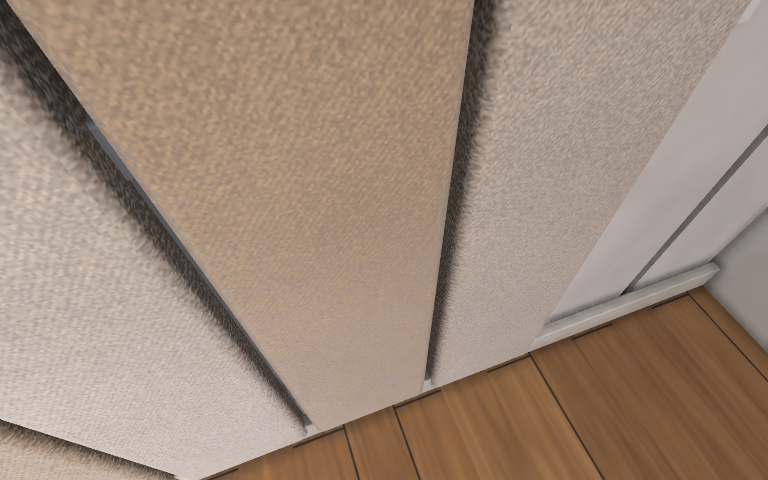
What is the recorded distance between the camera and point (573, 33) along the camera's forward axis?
0.334 metres

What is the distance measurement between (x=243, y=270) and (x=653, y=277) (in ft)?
3.629

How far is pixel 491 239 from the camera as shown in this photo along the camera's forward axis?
0.546 metres

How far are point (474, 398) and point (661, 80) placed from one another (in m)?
0.852

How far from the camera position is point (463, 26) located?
298 mm

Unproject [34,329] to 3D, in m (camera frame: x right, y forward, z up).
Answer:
(-0.318, 0.380, -0.081)

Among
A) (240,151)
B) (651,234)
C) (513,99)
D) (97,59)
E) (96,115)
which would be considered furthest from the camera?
(651,234)

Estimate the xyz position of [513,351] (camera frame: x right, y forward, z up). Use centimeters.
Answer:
(31.1, 100.5, -26.8)

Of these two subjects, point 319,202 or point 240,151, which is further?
point 319,202

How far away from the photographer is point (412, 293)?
586 millimetres

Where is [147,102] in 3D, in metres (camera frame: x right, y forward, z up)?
(-0.147, 0.261, 0.086)

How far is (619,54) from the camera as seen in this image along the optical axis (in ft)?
1.213

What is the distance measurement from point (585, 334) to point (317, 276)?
948 mm

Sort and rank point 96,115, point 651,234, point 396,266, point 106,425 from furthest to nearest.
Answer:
1. point 651,234
2. point 106,425
3. point 396,266
4. point 96,115

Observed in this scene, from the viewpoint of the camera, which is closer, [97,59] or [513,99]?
[97,59]

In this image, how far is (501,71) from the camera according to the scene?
342 mm

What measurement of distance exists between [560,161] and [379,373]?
0.516 m

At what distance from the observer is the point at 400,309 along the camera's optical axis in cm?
61.2

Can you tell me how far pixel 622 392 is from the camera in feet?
3.458

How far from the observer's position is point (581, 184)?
518mm

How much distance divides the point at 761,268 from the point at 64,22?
1402mm

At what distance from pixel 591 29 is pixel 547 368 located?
94.9 cm
